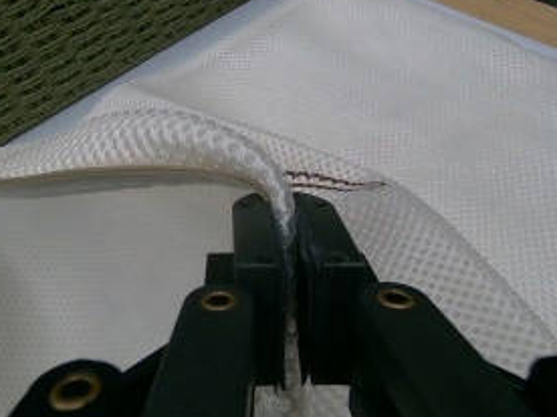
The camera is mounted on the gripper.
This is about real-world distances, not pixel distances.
point-to-point distance point (43,23)–point (485,172)	30.0 cm
point (146,331) z-depth	20.5 cm
more distant: point (338,228) or point (485,172)	point (485,172)
